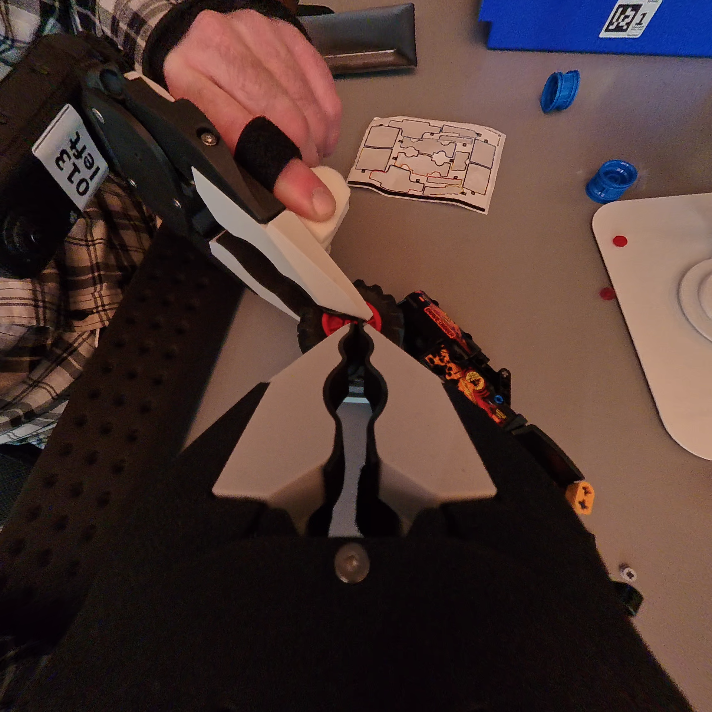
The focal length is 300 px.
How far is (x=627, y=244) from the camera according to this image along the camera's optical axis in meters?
0.261

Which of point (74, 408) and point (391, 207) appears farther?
point (391, 207)

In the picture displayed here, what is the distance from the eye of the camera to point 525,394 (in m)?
0.231

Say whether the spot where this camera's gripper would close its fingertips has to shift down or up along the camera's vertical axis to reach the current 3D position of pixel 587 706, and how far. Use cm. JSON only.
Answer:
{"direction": "down", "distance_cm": 5.8}

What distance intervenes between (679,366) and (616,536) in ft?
0.446

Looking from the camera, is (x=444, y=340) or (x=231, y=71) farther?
(x=444, y=340)

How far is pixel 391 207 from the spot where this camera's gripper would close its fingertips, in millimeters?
198

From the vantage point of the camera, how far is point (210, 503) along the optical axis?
2.43 inches

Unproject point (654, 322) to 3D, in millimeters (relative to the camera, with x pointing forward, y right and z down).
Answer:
(238, 238, -27)

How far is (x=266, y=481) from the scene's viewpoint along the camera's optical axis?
6.6cm

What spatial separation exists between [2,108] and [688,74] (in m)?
0.579

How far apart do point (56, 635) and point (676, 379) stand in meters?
0.453

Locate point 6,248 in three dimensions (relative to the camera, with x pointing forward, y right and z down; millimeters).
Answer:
(125, -146, -45)

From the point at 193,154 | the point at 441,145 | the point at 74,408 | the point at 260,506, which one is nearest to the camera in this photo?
the point at 260,506

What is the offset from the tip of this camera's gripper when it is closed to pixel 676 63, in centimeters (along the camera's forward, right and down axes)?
(17.7, 35.3, -30.7)

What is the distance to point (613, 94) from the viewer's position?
0.321m

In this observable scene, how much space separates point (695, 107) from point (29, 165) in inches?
21.60

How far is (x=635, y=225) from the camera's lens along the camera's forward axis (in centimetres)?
26.6

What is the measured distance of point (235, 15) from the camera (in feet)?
0.452

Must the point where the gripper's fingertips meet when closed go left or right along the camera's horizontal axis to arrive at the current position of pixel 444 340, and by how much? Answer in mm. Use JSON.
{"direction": "right", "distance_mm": 56}

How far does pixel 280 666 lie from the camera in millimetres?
39

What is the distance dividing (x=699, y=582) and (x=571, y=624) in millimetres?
256

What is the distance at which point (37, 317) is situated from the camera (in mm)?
245

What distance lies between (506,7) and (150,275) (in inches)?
17.98

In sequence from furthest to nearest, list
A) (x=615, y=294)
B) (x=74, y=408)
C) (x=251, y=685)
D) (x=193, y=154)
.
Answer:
(x=615, y=294) → (x=74, y=408) → (x=193, y=154) → (x=251, y=685)

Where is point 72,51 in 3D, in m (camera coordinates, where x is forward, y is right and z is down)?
(0.134, -0.127, -0.137)

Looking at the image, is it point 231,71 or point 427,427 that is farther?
point 231,71
